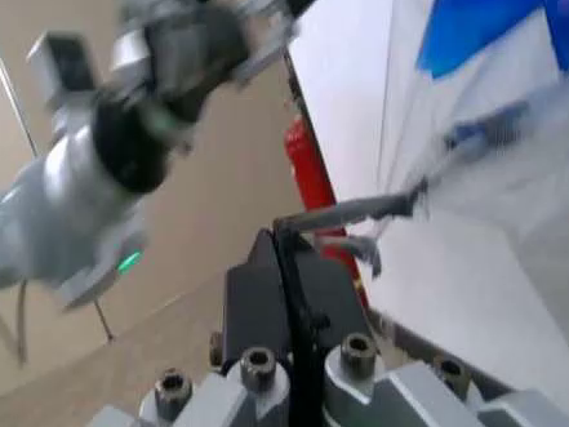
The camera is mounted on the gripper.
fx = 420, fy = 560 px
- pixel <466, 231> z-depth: 61.5 cm
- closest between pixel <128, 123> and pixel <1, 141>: Pixel <128, 123>
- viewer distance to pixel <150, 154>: 29.0 cm
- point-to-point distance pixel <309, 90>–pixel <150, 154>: 68.0 cm
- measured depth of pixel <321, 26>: 79.4 cm
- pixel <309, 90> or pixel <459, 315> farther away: Pixel <309, 90>
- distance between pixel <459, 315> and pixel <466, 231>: 13.2 cm
